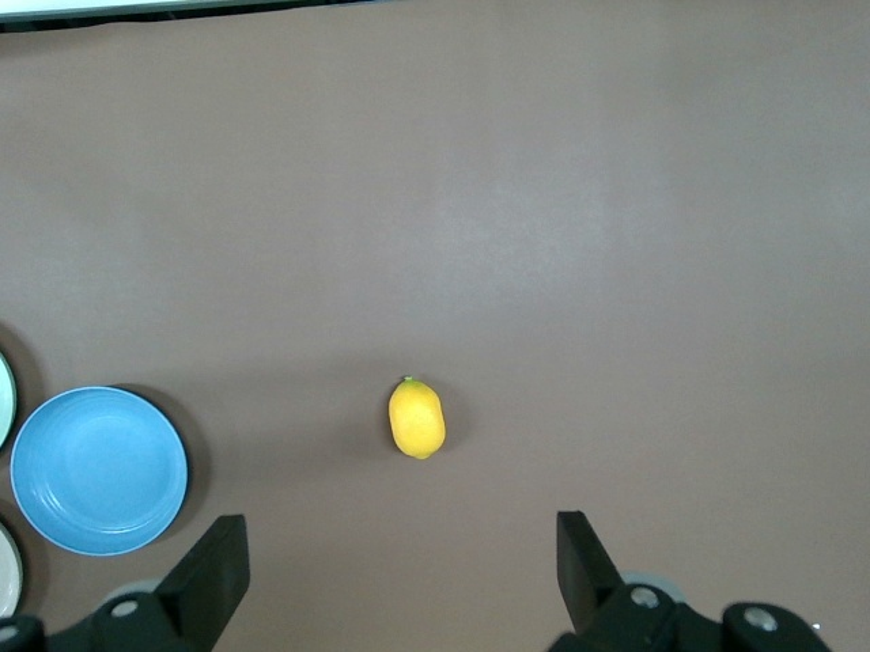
After going 0.2 m forward, am I still short of the lemon? yes
If the jaws kept going straight ahead, would they pass within 0.03 m of the lemon? no
